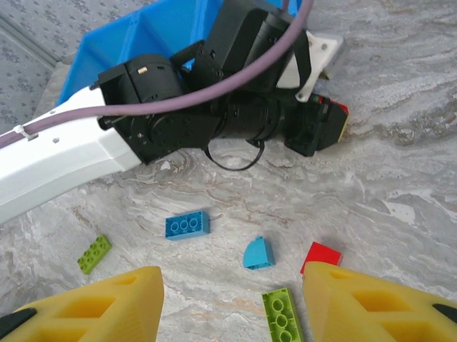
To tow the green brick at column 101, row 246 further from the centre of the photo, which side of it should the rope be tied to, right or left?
left
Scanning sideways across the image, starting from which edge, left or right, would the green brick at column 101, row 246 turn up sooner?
left
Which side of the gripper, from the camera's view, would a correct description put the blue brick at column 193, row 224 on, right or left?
left
